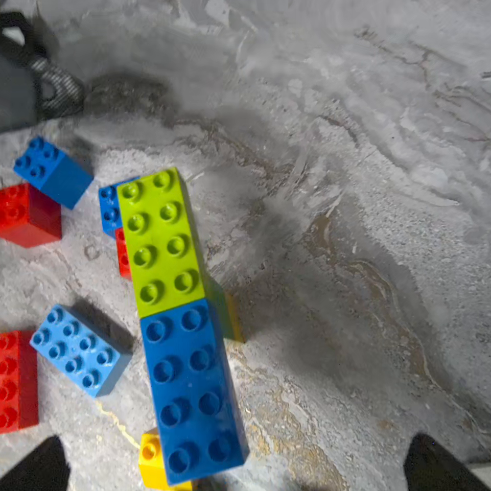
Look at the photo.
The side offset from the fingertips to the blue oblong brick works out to 2.1 centimeters to the left.
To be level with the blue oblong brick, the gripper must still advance 4.3 centimeters.
